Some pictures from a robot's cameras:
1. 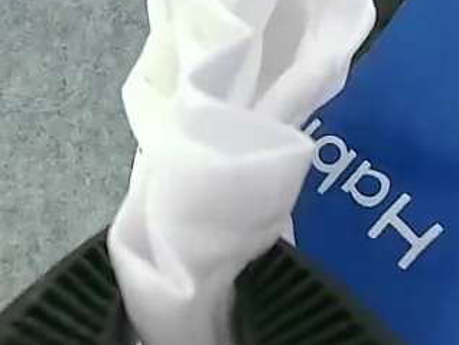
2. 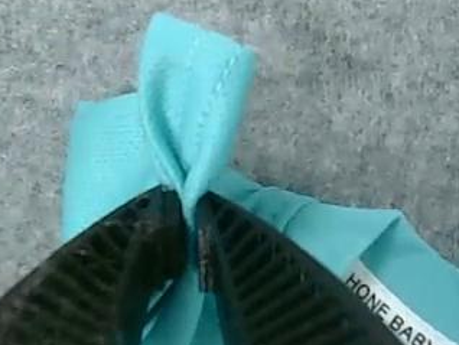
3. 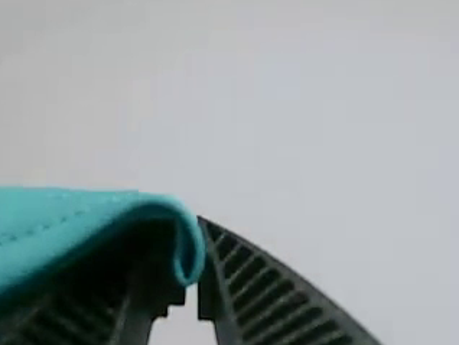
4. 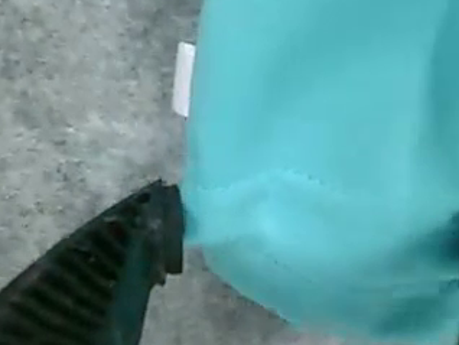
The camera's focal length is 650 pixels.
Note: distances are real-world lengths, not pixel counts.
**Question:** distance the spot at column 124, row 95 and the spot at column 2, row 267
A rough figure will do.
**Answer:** 6 centimeters

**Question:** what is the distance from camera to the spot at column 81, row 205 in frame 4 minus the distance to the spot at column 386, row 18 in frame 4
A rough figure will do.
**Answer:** 3 centimeters

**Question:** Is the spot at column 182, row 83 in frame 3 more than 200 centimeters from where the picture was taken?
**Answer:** no

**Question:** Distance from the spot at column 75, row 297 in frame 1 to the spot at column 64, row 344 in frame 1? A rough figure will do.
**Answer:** 1 centimeter

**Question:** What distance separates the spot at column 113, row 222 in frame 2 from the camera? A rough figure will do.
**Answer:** 12 centimeters

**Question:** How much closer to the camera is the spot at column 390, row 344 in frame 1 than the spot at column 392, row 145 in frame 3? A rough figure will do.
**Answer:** 52 centimeters

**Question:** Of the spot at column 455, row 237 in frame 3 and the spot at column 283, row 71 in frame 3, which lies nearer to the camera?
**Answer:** the spot at column 455, row 237 in frame 3

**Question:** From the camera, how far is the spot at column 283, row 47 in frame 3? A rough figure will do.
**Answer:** 81 centimeters

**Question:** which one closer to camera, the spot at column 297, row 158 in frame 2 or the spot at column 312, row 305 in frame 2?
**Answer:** the spot at column 312, row 305 in frame 2

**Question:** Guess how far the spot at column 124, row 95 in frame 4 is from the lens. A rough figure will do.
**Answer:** 14 centimeters

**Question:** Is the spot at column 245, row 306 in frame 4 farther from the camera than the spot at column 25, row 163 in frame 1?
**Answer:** no

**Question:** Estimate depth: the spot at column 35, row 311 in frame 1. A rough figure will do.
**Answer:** 10 centimeters

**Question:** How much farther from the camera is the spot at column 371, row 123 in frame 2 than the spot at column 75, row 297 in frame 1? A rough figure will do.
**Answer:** 8 centimeters

